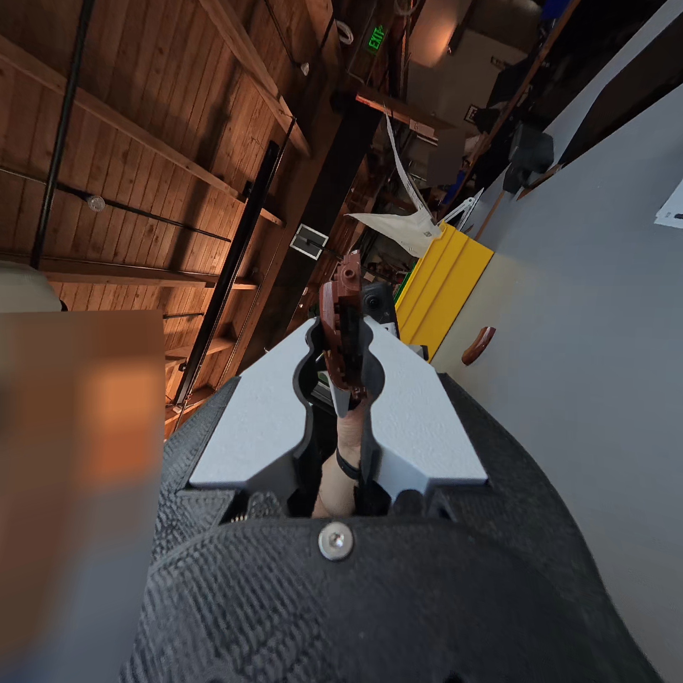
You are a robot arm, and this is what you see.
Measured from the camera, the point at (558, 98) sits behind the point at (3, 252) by 0.53m.
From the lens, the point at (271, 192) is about 4.86m away.
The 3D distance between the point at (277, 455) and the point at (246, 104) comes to 4.61m.
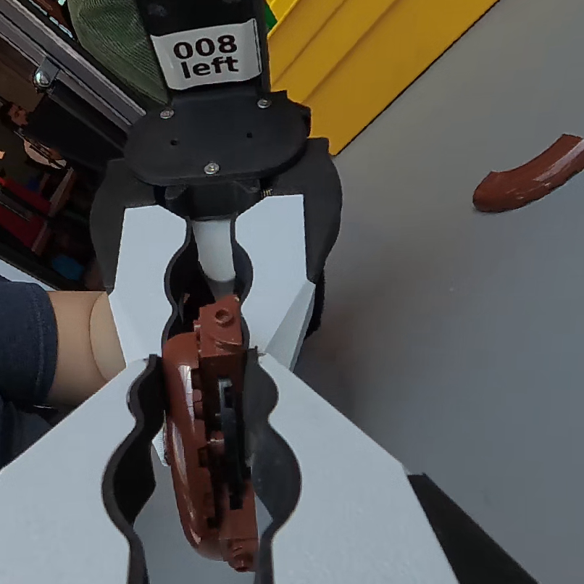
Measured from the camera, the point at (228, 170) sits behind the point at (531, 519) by 0.03m.
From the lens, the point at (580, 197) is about 0.28m away.
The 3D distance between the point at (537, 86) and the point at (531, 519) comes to 0.24m.
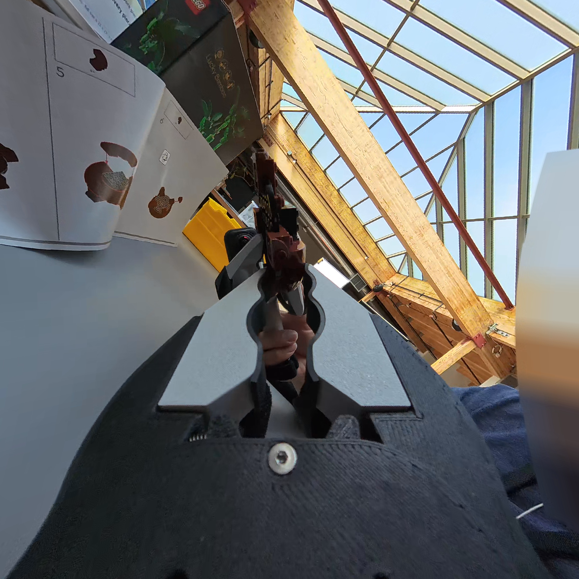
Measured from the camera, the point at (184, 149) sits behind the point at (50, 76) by 0.15m.
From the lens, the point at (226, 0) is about 4.52m away.
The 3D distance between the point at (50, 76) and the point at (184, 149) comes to 0.16m.
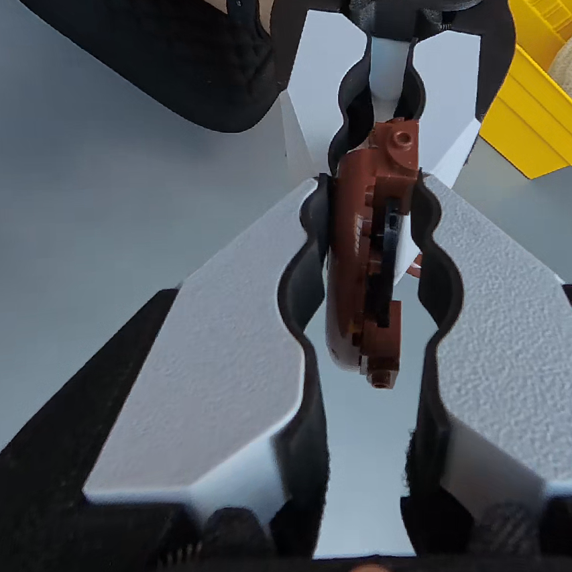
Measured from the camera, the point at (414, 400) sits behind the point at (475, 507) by 0.31m.
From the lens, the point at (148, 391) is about 0.08m away.
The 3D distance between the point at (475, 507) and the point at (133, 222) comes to 0.28m.
